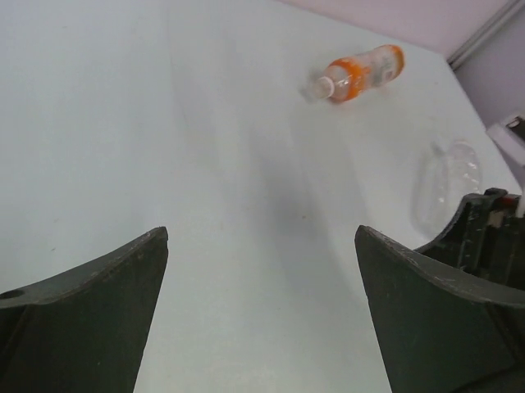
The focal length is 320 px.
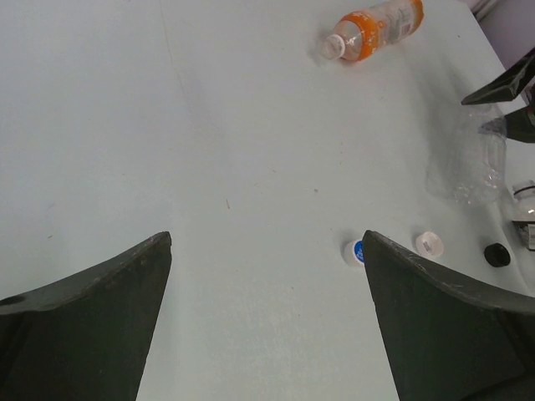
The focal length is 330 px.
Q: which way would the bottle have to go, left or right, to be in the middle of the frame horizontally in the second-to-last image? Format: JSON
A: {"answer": "left"}
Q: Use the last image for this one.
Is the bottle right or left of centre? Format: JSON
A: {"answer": "right"}
